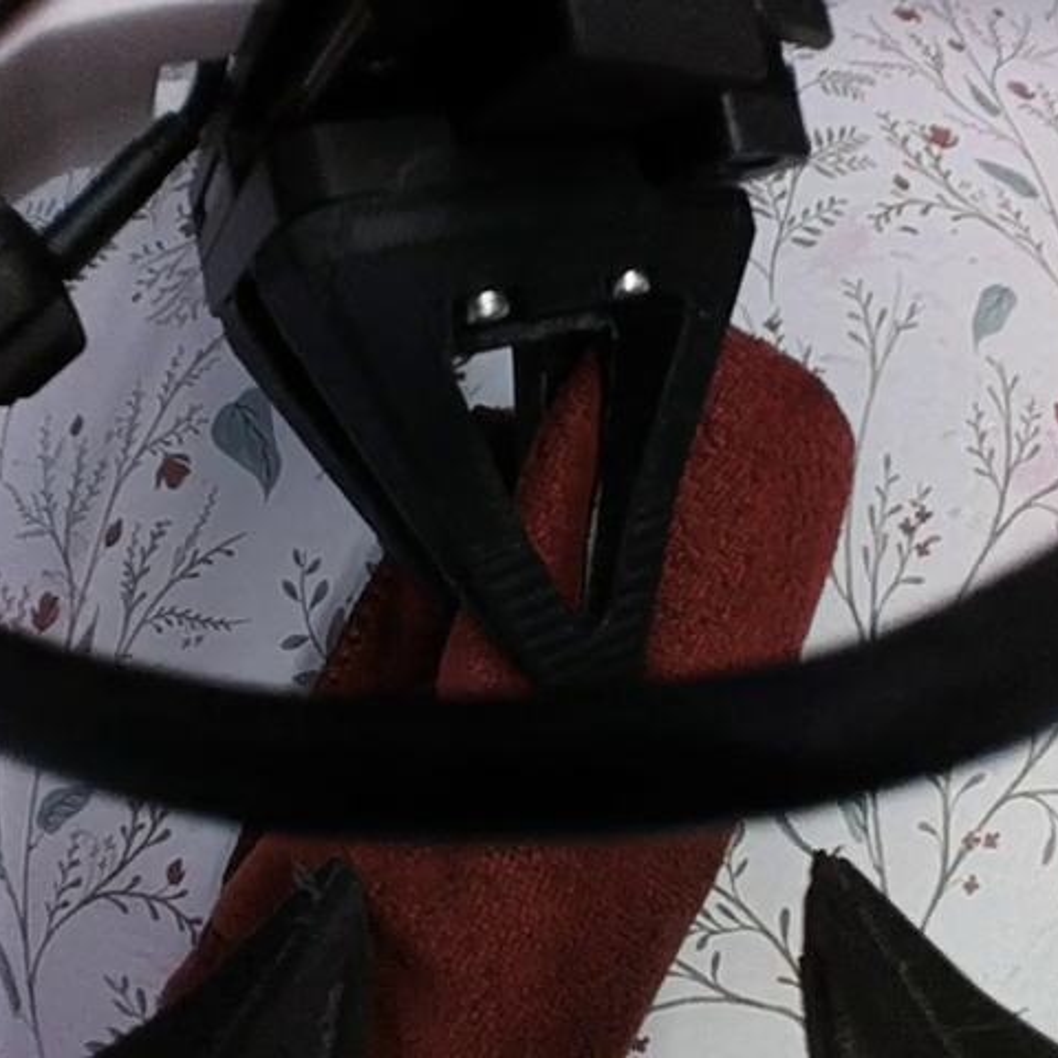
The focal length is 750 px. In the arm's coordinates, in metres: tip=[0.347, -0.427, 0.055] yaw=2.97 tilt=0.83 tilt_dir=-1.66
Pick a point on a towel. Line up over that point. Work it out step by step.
Towel: pixel (514, 948)
Where the gripper would land: (587, 897)
Error right in the image ≈ -0.010 m
Error up in the image ≈ -0.008 m
Image right, in the arm's axes = (cos(yaw), sin(yaw)) = (cos(2.97), sin(2.97)) = (-0.985, 0.171)
Image up, in the arm's axes = (-sin(yaw), cos(yaw)) = (-0.171, -0.985)
Move = error right · image right + error up · image up = -0.010 · (-0.985, 0.171) + (-0.008) · (-0.171, -0.985) = (0.011, 0.006) m
New position = tip + move = (0.347, -0.427) + (0.011, 0.006) = (0.358, -0.421) m
Distance to move = √(0.011² + 0.006²) = 0.013 m
Lined up to begin with (within 0.02 m)? 0.013 < 0.02, so yes
